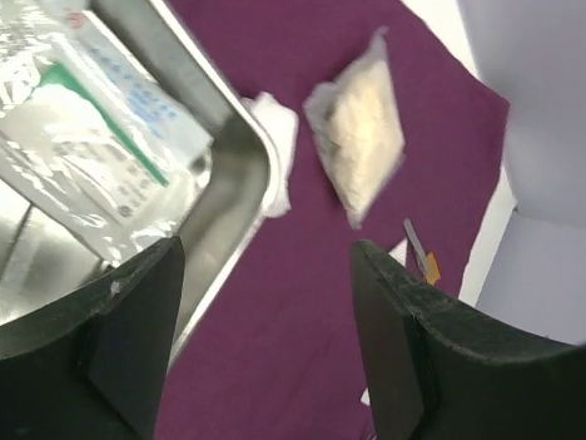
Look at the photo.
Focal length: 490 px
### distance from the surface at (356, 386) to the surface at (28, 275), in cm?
About 36.6 centimetres.

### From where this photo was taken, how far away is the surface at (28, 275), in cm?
About 21.2 centimetres.

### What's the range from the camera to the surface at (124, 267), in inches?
About 4.7 inches.

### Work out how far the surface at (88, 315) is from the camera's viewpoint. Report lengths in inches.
About 3.5 inches.

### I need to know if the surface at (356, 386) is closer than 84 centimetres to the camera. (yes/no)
Yes.

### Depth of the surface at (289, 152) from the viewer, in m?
About 0.308 metres.

